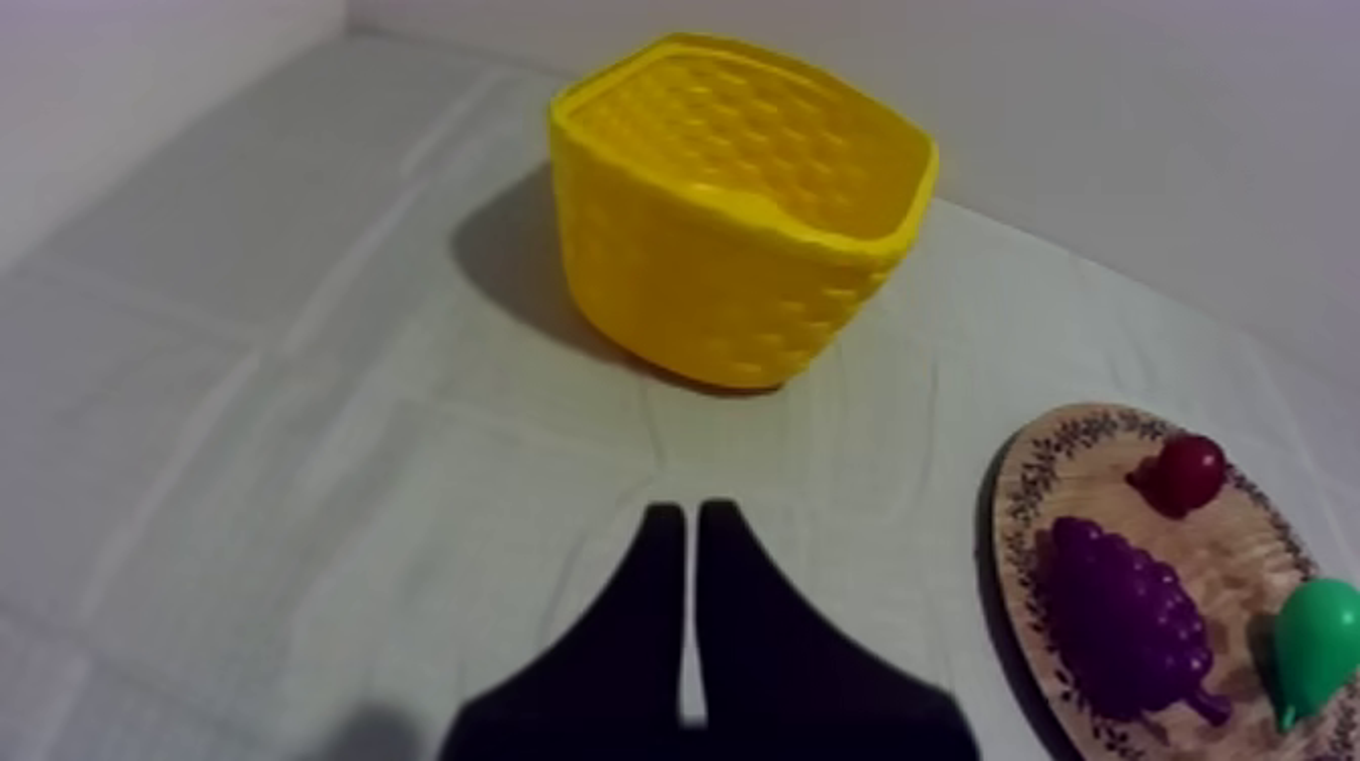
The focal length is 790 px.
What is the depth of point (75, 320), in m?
0.33
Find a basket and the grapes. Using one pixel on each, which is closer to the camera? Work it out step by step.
Basket: pixel (709, 294), depth ~ 36.1 cm
Grapes: pixel (1124, 620), depth ~ 30.9 cm
Compare the depths: 30.9 < 36.1
Closer: grapes
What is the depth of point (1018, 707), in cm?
31.6
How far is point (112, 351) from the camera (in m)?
0.33
